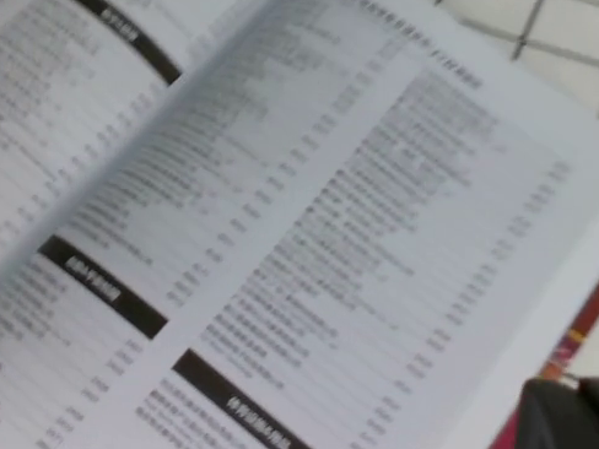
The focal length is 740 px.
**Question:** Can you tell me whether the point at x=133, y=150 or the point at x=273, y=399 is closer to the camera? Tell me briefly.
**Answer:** The point at x=273, y=399 sits closer.

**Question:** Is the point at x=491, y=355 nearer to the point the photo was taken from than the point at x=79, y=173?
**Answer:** yes

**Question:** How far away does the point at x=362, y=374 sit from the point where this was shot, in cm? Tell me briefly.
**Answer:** The camera is 30.3 cm from the point at x=362, y=374.

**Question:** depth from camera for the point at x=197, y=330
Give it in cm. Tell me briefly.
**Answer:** The camera is 31.7 cm from the point at x=197, y=330.

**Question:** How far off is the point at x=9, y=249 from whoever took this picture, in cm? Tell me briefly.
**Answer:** Its depth is about 34.2 cm.

